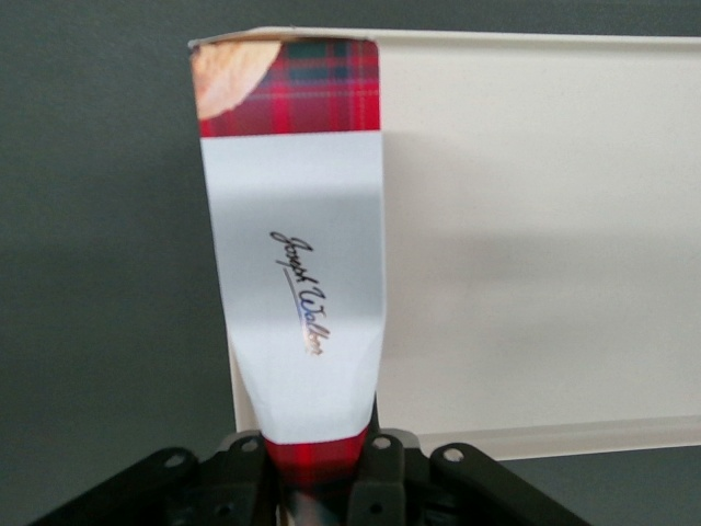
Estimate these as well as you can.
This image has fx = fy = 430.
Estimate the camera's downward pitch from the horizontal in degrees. 75
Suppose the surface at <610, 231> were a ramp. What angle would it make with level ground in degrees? 0
